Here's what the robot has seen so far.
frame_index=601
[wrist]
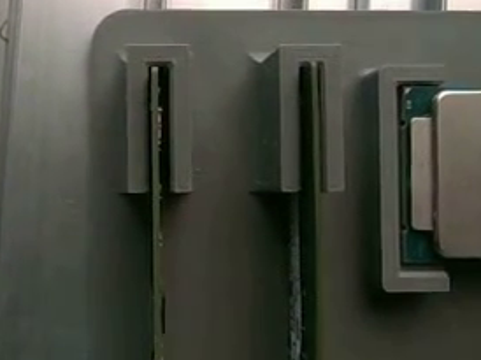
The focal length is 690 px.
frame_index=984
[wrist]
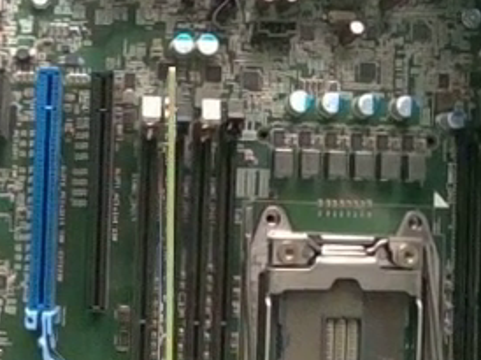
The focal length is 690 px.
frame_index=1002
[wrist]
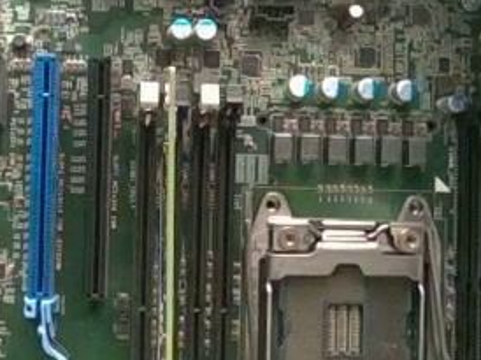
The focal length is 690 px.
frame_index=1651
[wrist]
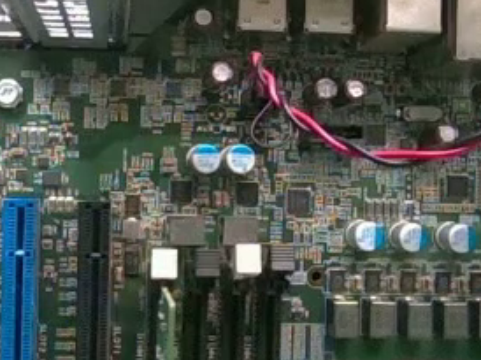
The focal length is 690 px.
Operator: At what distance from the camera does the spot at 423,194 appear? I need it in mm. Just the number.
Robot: 209
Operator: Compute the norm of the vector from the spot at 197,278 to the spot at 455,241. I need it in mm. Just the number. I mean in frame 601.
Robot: 66
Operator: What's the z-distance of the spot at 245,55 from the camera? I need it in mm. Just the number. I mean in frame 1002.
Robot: 271
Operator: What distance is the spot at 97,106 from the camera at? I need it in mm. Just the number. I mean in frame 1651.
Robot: 192
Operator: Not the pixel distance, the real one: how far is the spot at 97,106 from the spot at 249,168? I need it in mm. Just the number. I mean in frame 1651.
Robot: 46
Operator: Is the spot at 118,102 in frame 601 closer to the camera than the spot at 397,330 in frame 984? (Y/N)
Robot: Y.
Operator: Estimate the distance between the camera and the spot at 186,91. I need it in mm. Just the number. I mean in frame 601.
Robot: 164
